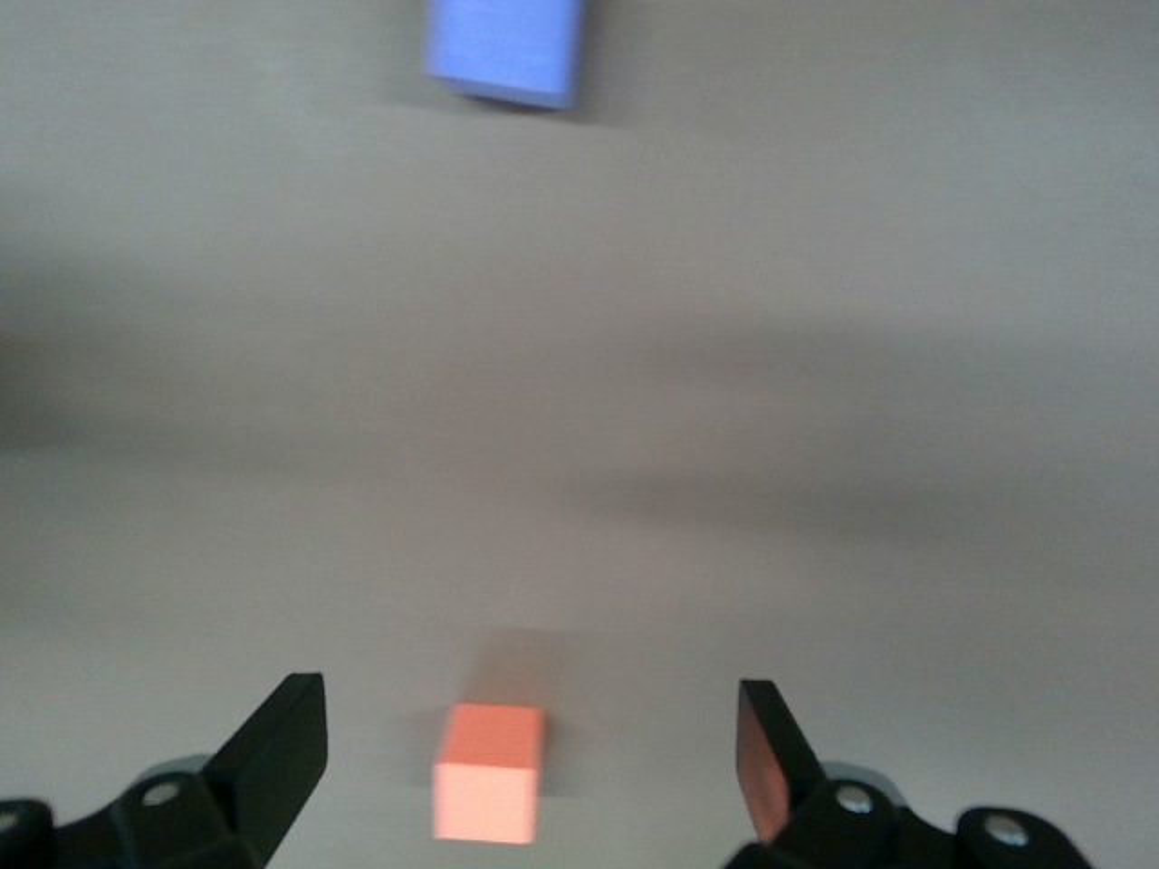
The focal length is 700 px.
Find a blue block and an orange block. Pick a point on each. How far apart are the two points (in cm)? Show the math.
Blue block: pixel (500, 49), depth: about 30.6 cm
Orange block: pixel (489, 761), depth: about 44.9 cm
Offset in the image plane: about 37.9 cm
Depth offset = 44.9 - 30.6 = 14.3 cm
Distance = sqrt(offset in the image plane^2 + depth offset^2) = sqrt(37.9^2 + 14.3^2) = 40.5 cm
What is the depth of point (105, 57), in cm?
36.2
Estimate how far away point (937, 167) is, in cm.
37.4
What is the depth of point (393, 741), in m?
0.507
